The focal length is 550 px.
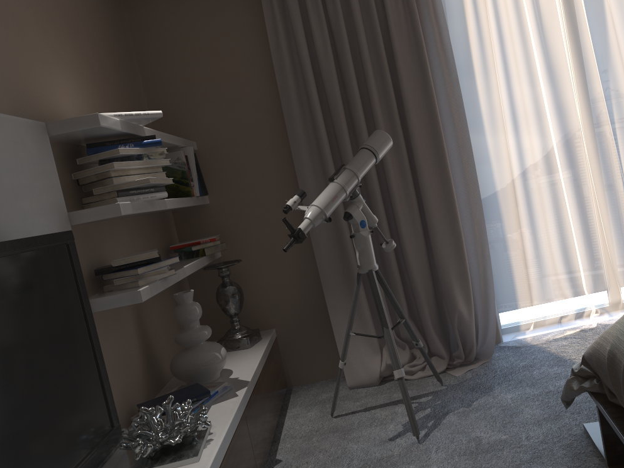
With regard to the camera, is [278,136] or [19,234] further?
[278,136]

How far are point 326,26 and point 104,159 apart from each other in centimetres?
156

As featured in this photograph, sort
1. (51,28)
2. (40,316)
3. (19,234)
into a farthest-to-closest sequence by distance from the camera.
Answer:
(51,28) → (19,234) → (40,316)

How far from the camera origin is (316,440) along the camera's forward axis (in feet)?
8.77

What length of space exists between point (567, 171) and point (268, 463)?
238 cm

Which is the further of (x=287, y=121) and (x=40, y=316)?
(x=287, y=121)

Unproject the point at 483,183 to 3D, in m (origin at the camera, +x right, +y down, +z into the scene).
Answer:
(1.04, -0.31, 3.26)

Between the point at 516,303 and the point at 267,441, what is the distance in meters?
1.69

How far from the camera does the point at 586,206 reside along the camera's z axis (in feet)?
10.5

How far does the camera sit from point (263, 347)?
3.07m

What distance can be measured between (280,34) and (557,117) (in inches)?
68.0

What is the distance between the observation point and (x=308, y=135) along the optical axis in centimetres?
327

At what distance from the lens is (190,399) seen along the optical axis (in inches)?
91.1

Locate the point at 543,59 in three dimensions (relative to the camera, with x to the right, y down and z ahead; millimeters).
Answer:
(1400, -1060, 3218)

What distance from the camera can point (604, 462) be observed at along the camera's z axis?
74.2 inches

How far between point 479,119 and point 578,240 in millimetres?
983

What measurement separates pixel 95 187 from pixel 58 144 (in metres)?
0.20

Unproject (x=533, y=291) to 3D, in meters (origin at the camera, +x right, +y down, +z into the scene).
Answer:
(1.38, 0.36, 3.35)

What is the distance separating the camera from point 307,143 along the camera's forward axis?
3260 mm

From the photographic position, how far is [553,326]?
3.33 metres

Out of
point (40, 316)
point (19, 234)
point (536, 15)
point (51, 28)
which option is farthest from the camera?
point (536, 15)

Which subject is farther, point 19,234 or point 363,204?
point 363,204

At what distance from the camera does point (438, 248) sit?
3.12 m
